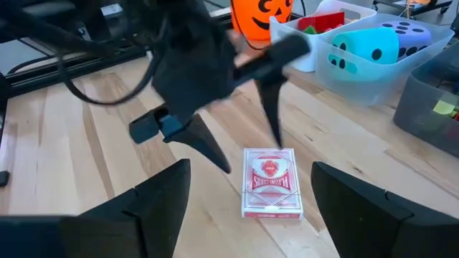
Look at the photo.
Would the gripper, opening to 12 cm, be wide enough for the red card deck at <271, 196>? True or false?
True

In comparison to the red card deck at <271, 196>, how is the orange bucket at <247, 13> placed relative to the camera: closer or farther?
Farther

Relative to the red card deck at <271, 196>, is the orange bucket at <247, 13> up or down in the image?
Up

